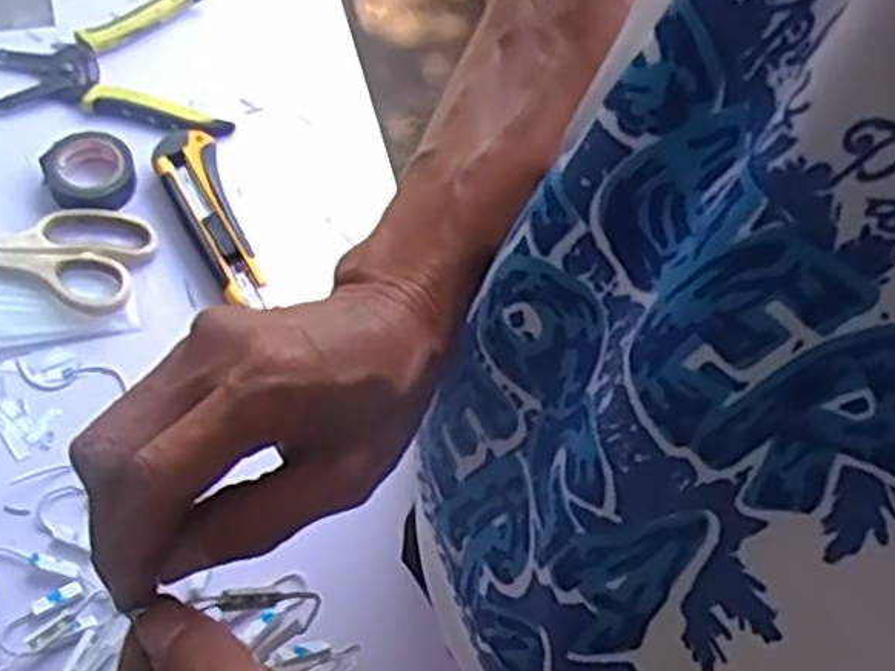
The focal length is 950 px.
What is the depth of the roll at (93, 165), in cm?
61.6
